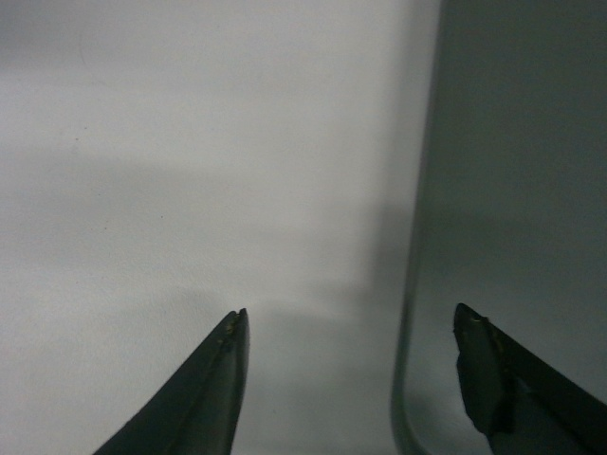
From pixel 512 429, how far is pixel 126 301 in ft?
0.398

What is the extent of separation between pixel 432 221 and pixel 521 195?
0.031 meters

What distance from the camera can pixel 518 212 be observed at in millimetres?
129

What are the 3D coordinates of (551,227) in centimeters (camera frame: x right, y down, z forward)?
(8.1, -0.2, 12.8)

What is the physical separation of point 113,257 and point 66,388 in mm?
46

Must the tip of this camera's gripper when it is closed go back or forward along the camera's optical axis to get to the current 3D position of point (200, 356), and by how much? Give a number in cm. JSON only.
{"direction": "back", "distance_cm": 2.2}

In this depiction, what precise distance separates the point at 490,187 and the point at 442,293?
0.137 feet

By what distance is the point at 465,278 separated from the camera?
0.123 metres

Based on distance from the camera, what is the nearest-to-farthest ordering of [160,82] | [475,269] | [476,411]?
1. [476,411]
2. [475,269]
3. [160,82]

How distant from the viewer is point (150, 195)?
14.5 centimetres

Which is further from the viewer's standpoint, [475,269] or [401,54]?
[401,54]

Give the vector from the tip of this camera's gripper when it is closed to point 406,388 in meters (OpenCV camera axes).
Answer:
(0.020, 0.024, 0.015)

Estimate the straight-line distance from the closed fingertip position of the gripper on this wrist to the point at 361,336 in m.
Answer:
0.031

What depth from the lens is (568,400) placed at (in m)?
0.067

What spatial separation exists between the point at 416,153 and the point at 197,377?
11.3 cm

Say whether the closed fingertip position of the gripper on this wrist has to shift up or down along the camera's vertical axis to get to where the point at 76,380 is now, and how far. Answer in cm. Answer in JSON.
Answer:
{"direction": "down", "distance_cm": 2.7}

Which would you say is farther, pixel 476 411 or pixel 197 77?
pixel 197 77

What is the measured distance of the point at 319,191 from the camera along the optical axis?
5.68 inches

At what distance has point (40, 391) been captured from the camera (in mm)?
127

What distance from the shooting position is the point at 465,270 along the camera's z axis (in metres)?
0.124

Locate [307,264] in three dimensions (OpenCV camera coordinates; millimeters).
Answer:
(-1, 11, 136)

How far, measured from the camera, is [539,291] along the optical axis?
0.122 metres

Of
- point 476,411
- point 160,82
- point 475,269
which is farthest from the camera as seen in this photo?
point 160,82

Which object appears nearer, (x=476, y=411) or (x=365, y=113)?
(x=476, y=411)

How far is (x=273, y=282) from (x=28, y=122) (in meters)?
0.117

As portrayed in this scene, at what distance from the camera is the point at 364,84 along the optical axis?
6.16 inches

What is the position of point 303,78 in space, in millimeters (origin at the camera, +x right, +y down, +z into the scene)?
(-3, -63, 157)
